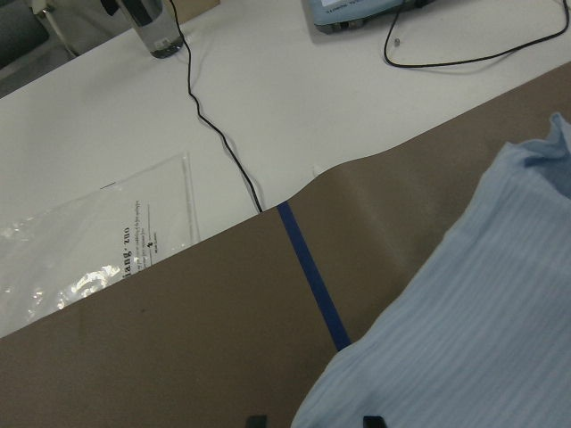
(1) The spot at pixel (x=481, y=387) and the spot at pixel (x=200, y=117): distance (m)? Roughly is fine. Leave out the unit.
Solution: 0.52
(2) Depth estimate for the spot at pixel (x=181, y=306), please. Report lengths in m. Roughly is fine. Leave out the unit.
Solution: 0.32
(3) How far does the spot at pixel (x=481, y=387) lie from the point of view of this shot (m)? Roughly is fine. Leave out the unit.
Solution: 0.22
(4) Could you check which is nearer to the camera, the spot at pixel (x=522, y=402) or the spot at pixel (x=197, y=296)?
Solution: spot at pixel (x=522, y=402)
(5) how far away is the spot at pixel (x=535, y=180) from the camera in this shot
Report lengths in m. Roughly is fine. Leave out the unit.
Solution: 0.27
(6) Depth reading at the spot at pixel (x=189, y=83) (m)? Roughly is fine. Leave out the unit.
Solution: 0.67
